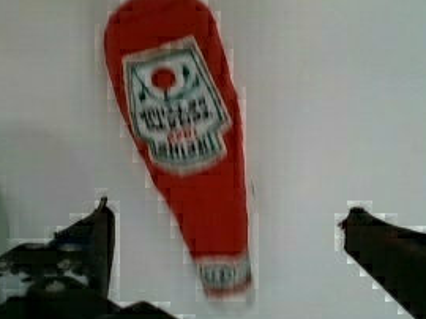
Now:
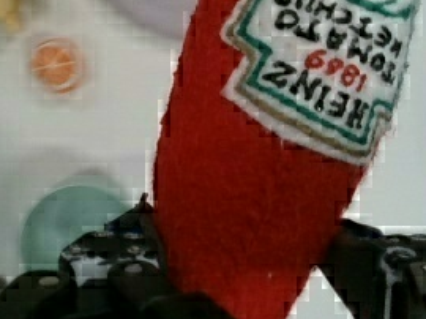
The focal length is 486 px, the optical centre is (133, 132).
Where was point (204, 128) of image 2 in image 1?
moved
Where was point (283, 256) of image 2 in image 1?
moved
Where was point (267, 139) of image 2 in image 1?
moved
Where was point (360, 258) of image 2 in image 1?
on the gripper
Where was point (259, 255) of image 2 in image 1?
moved
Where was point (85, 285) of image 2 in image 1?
on the gripper
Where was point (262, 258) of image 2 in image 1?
moved
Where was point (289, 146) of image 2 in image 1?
moved
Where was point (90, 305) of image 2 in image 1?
on the gripper
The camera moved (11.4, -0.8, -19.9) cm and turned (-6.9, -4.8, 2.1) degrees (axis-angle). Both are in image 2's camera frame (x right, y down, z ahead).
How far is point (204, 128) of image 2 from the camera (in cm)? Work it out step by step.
Match in image 1: it moved, so can't triangulate
Depth ≈ 12.9 cm
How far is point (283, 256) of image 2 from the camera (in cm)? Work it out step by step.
Match in image 1: it moved, so can't triangulate
Depth ≈ 13.3 cm
